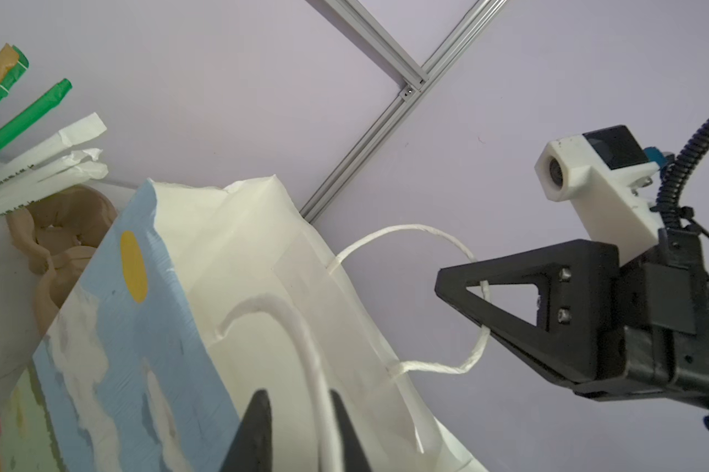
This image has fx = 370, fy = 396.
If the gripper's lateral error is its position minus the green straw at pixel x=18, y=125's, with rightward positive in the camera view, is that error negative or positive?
positive
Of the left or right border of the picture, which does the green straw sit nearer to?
left
